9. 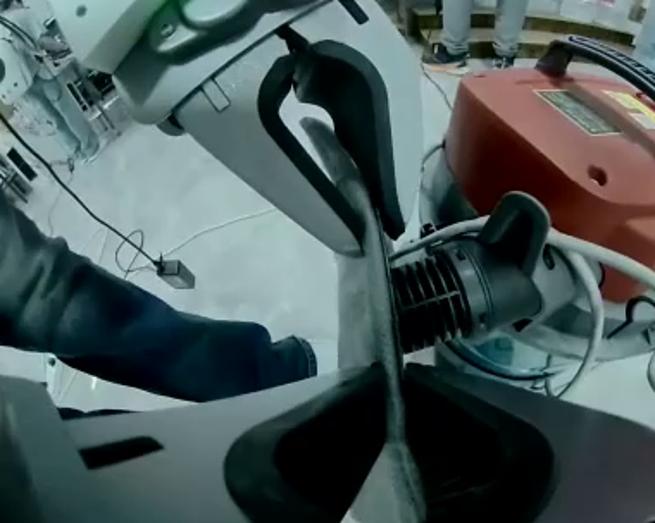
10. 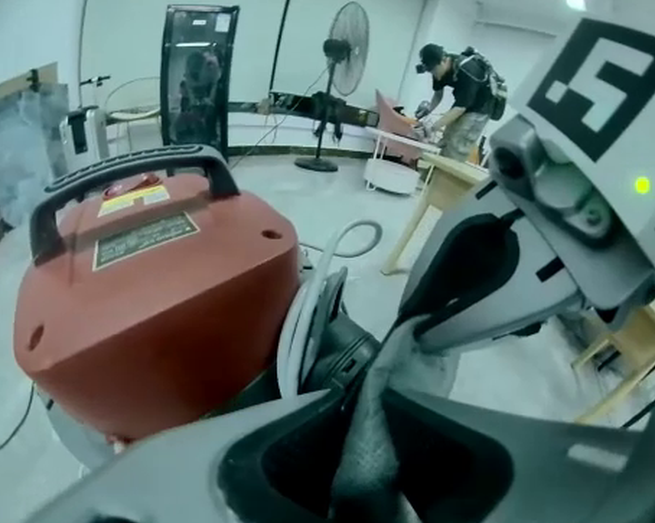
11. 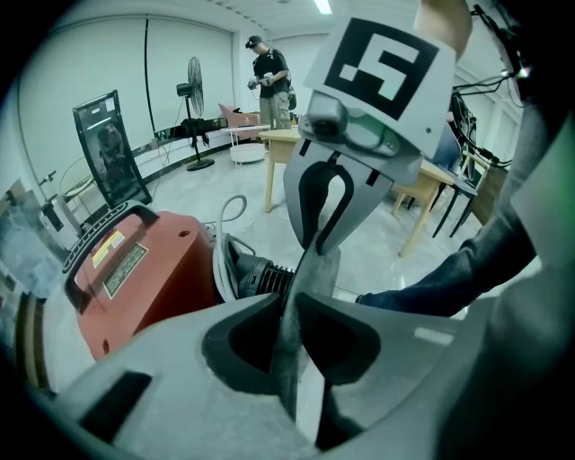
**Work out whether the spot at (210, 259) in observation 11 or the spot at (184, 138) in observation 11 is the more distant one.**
spot at (184, 138) in observation 11

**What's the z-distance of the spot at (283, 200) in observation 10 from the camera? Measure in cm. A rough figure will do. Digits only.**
127

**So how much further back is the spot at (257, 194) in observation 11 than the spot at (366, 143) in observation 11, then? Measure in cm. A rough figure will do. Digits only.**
98

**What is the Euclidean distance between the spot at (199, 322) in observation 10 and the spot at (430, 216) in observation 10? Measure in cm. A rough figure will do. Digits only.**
161

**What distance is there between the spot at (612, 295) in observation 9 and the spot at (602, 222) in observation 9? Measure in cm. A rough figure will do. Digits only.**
7

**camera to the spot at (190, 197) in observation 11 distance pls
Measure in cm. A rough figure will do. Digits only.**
104

